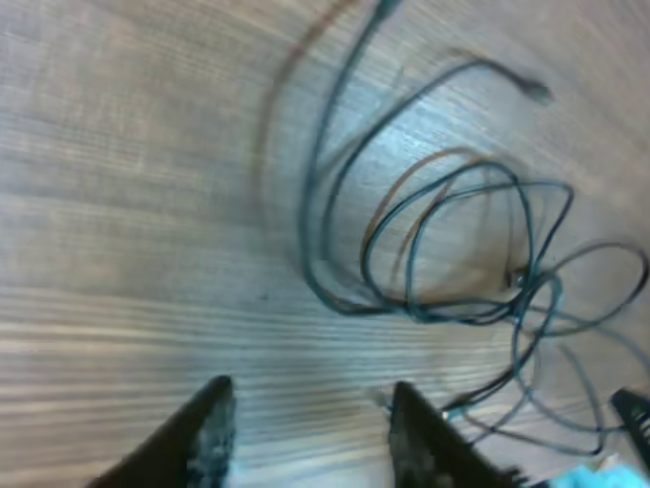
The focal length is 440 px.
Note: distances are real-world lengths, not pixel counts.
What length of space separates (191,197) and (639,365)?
2.446 ft

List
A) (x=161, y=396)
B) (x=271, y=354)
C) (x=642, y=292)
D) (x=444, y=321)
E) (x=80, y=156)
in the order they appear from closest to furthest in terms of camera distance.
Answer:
1. (x=80, y=156)
2. (x=161, y=396)
3. (x=271, y=354)
4. (x=444, y=321)
5. (x=642, y=292)

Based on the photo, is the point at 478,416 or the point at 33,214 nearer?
the point at 33,214

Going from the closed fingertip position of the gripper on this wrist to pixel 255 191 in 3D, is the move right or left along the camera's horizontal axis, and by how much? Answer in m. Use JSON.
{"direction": "left", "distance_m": 0.028}

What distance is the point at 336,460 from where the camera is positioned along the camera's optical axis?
33.0 cm

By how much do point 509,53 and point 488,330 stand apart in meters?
0.217

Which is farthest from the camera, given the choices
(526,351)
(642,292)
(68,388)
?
(642,292)

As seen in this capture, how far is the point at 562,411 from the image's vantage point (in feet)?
1.854

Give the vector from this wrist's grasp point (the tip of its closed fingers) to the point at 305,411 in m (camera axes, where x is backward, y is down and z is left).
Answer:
(-0.189, 0.074, 0.010)

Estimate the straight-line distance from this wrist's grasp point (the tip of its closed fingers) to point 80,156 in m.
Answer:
0.120

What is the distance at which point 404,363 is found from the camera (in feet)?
1.051

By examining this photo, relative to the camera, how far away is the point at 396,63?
20.4cm

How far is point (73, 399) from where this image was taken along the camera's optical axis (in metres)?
0.193

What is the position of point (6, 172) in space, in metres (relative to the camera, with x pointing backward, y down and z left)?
(-0.143, -0.024, 0.106)

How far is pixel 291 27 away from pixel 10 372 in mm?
177

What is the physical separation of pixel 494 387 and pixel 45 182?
40.8 centimetres

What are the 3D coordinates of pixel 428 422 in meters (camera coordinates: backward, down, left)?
(-0.073, 0.029, -0.017)

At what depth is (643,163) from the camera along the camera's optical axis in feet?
1.248

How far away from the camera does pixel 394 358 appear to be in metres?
0.311

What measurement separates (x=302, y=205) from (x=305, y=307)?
62mm

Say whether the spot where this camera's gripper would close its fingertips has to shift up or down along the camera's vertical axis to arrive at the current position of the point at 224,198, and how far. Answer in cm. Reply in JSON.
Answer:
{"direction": "up", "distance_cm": 5.3}

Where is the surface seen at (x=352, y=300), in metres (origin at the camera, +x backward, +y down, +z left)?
(-0.260, 0.033, -0.016)

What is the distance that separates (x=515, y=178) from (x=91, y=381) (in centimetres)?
27.1

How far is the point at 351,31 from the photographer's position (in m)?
0.185

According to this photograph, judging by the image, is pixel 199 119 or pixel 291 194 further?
pixel 291 194

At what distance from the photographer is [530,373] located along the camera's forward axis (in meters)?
0.454

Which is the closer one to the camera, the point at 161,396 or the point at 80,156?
the point at 80,156
